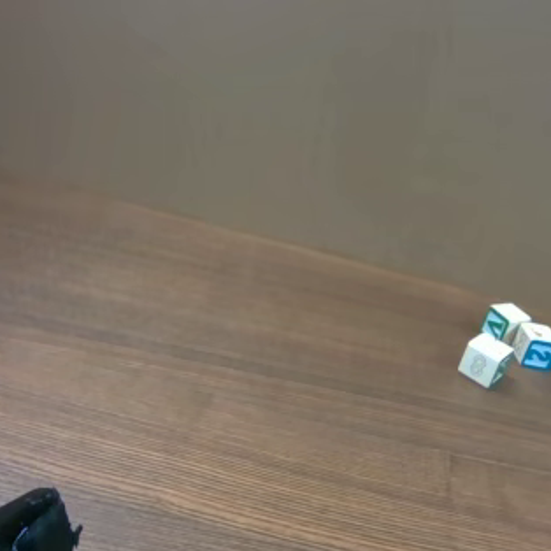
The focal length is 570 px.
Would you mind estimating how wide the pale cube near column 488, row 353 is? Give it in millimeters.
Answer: 35 millimeters.
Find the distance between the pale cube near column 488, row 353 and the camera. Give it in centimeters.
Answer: 46.5 centimeters.
